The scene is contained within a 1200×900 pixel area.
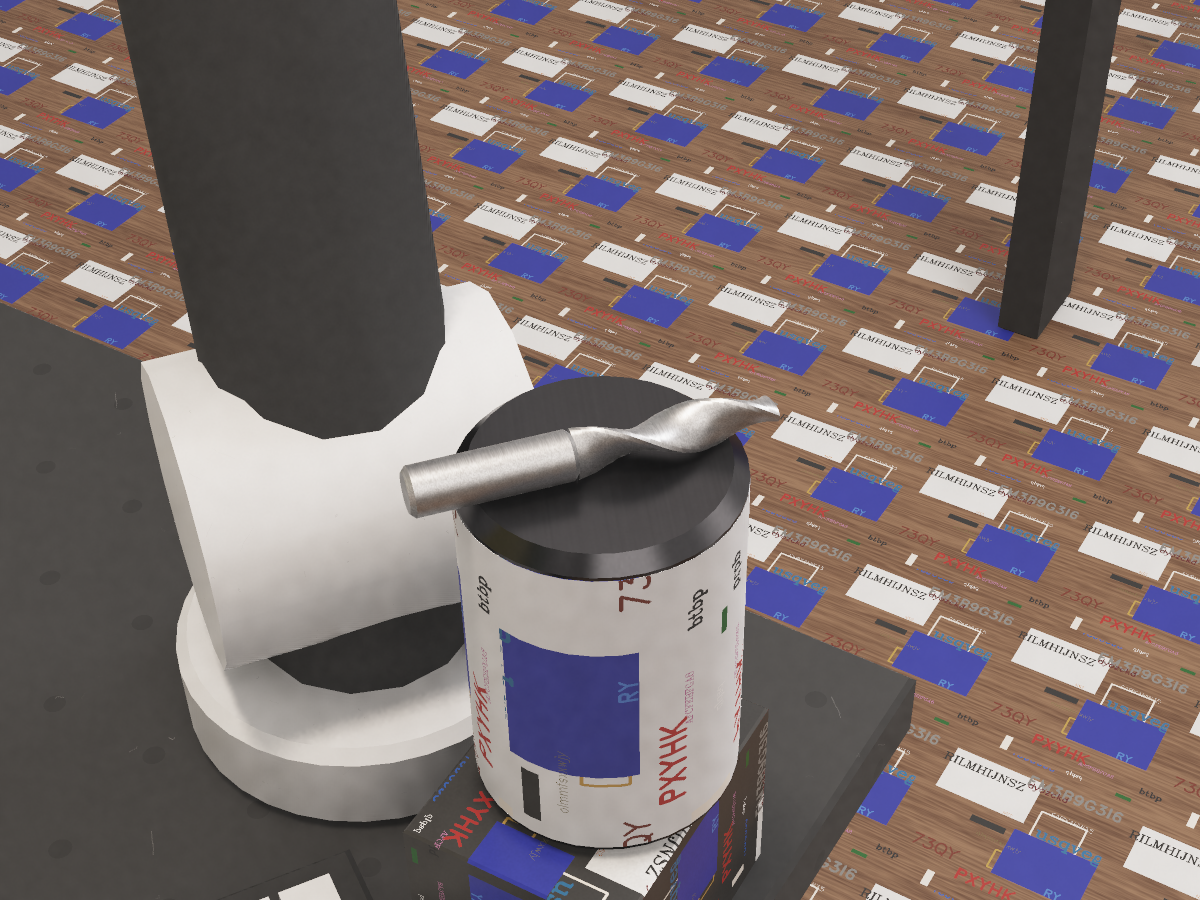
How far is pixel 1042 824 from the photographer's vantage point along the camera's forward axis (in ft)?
4.971

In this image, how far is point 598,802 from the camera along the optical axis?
50.5 cm

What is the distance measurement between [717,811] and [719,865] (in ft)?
0.092

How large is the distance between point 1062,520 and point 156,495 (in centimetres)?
119.4

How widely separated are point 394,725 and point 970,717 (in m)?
1.070

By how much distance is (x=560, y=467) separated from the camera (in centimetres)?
46.2

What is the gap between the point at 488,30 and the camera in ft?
8.129

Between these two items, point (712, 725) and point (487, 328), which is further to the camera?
point (487, 328)

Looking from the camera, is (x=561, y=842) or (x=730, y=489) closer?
(x=730, y=489)

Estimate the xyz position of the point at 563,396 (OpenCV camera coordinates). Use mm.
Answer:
(-9, -14, 496)

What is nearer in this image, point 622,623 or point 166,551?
point 622,623

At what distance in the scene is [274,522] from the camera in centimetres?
54.9

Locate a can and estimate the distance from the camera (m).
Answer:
(606, 625), 0.462 m

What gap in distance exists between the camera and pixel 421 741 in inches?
23.60

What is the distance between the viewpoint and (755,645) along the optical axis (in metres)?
0.674

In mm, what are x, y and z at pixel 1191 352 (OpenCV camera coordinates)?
(596, -98, 1956)

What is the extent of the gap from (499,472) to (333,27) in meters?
0.133

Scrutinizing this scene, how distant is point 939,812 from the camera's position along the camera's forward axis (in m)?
1.526
